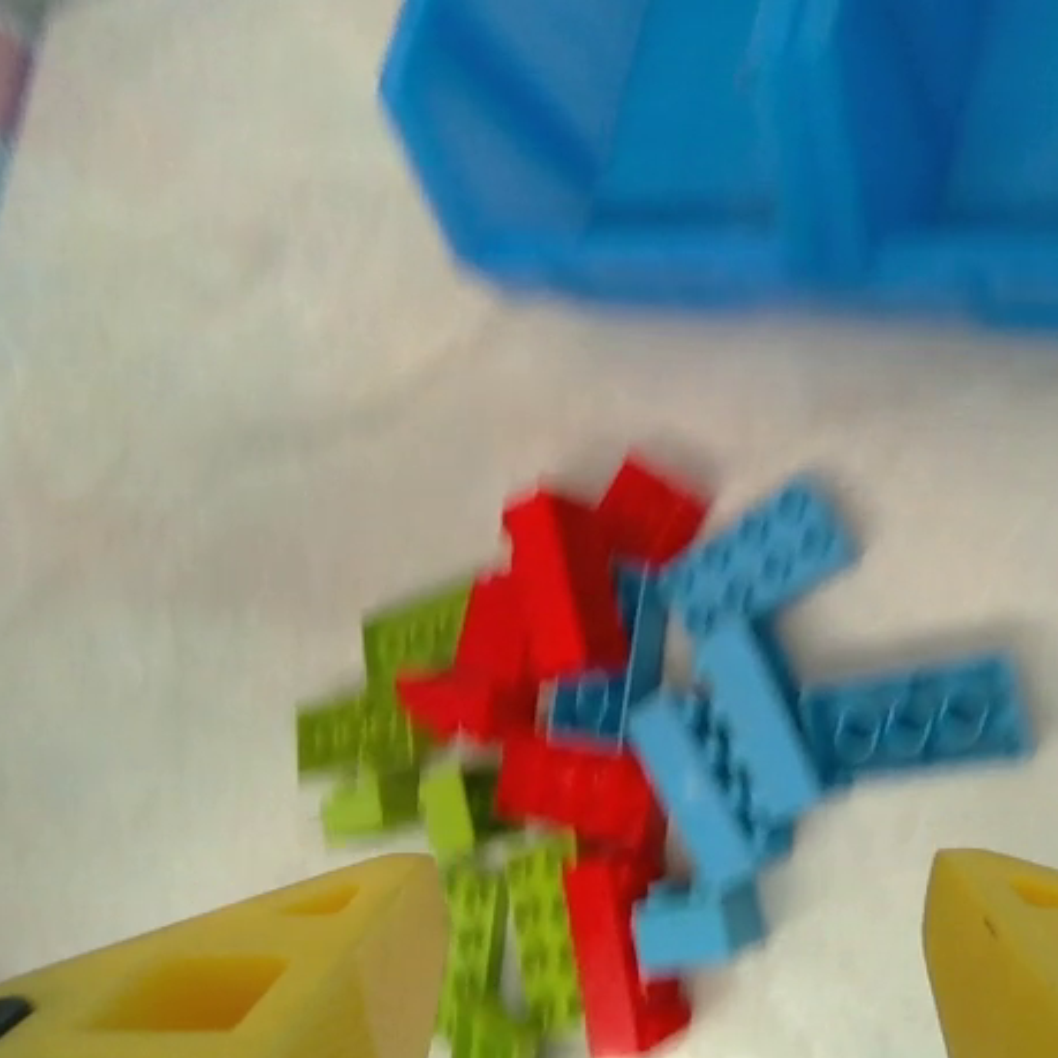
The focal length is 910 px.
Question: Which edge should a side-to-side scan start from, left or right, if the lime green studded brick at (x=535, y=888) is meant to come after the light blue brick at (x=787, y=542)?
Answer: Right

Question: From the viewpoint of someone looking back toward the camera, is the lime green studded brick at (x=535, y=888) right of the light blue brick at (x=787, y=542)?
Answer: Yes

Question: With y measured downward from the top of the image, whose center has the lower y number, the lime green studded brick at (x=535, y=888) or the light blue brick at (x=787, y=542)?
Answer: The light blue brick

